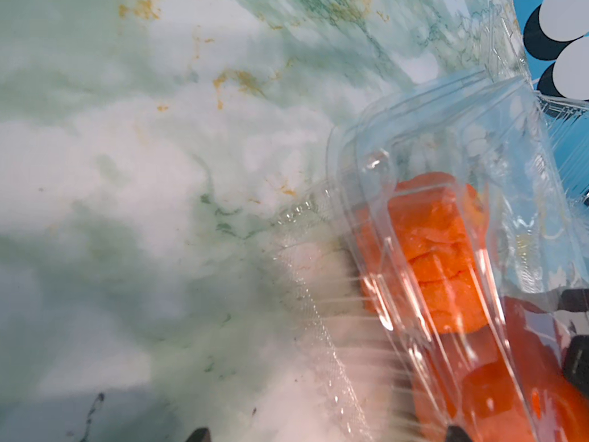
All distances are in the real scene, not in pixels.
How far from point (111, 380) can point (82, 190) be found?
0.150ft

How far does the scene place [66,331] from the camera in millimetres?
94

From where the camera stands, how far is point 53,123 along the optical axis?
10.2 cm

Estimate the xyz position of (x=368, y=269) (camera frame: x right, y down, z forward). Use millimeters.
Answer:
(32, 19, 159)

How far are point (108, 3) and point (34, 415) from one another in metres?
0.104

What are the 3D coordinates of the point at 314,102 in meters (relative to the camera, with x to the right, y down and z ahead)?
(0.010, -0.050, 0.174)

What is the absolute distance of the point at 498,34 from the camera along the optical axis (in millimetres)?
424

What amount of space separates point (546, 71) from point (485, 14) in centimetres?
22.2

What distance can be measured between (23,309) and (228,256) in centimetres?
5.5

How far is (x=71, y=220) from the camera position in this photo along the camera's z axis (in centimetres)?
10.0

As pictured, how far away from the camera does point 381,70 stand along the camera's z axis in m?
0.224

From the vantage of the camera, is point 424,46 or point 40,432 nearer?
point 40,432

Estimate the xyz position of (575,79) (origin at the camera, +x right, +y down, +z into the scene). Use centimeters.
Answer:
(40.1, -18.8, 52.2)

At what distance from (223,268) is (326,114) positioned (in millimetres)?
90

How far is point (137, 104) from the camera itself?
118 mm

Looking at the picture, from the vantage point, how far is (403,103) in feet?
0.755

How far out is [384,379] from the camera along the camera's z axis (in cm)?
17.0

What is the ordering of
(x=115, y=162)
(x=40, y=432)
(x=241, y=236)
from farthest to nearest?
(x=241, y=236)
(x=115, y=162)
(x=40, y=432)

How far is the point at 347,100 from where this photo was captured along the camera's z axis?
0.192 meters

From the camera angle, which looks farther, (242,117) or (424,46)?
(424,46)

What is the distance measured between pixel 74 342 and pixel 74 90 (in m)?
0.061

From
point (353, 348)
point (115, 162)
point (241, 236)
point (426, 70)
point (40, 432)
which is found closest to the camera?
point (40, 432)

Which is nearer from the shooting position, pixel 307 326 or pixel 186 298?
pixel 186 298
